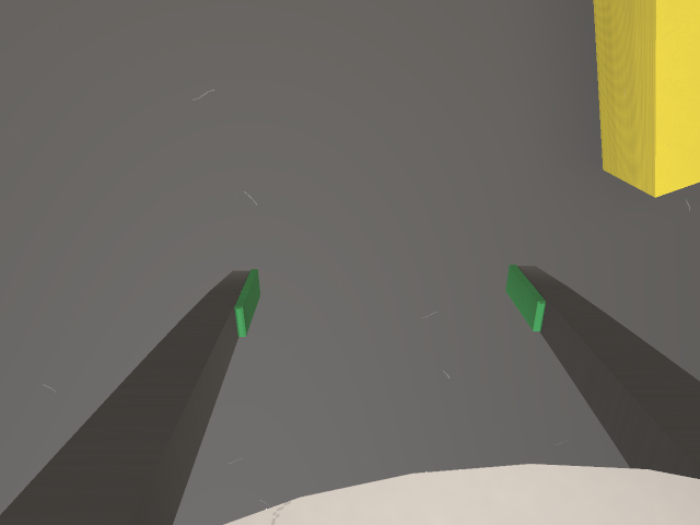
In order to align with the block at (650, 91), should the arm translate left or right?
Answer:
right
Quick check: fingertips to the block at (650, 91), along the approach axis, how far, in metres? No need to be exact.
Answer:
0.06
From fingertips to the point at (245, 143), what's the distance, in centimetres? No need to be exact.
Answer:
10
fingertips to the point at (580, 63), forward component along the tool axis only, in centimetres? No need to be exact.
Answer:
9
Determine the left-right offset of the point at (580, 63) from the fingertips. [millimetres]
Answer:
right: 87
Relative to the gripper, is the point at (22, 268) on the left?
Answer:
Yes
